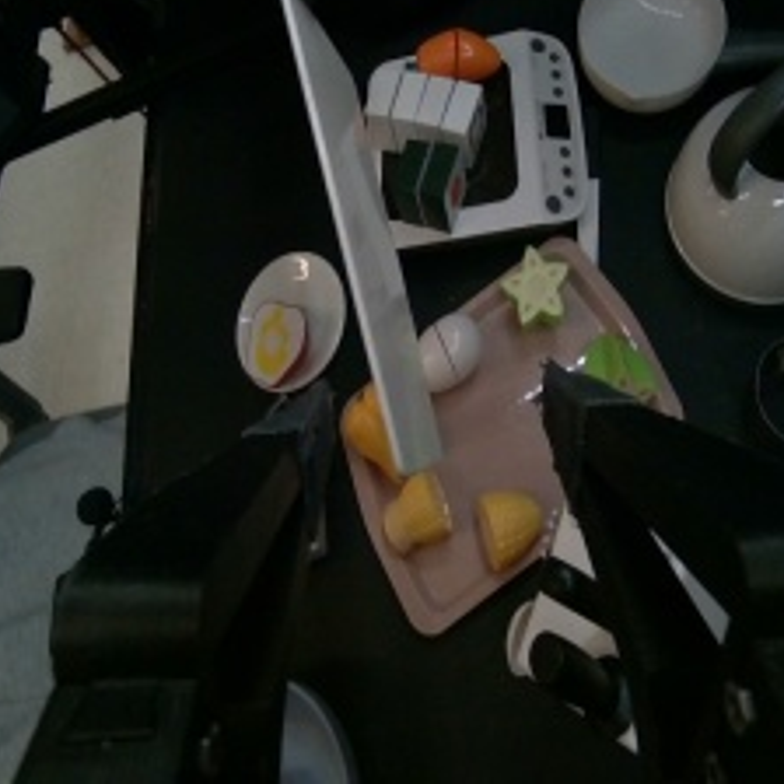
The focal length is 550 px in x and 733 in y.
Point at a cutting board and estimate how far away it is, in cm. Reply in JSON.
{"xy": [491, 414], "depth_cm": 40.7}
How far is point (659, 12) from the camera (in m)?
0.462
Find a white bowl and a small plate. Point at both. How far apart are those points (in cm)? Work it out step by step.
White bowl: pixel (652, 29), depth ≈ 46.0 cm
Small plate: pixel (306, 285), depth ≈ 47.9 cm
Gap across the image ≈ 33.5 cm
Depth gap = 47.9 - 46.0 = 1.9 cm
Straight-line distance = √(gap across the image² + depth gap²) = √(33.5² + 1.9²) = 33.6 cm
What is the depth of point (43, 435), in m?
0.720
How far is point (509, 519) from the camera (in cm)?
35.0
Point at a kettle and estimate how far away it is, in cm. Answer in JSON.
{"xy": [764, 187], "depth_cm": 34.9}
